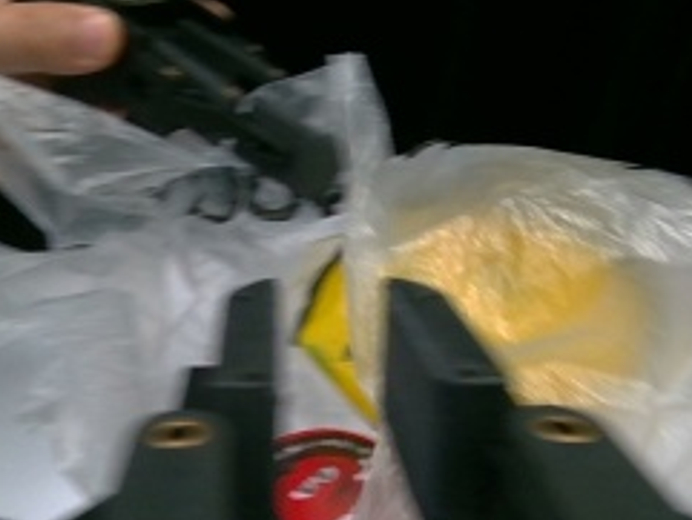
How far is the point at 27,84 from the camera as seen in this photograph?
0.772ft

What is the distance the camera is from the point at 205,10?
0.267 metres

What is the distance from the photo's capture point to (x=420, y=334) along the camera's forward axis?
9.2 cm

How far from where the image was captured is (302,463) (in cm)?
20.5

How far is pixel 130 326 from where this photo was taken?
349 mm

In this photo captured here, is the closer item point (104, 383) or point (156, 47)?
point (156, 47)

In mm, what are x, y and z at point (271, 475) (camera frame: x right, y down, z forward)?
(-10, 29, 81)

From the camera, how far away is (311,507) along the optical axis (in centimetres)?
19.2

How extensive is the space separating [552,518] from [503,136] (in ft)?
4.831

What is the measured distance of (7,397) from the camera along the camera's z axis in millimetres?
301

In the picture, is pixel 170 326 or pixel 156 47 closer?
pixel 156 47

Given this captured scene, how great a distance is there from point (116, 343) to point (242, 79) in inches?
6.63

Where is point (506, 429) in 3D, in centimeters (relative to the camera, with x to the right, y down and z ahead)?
(1.9, 2.0, 7.7)

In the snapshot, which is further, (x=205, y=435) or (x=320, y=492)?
(x=320, y=492)

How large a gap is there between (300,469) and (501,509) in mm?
135

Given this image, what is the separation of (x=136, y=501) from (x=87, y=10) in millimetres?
199

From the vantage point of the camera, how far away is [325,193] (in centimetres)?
23.7
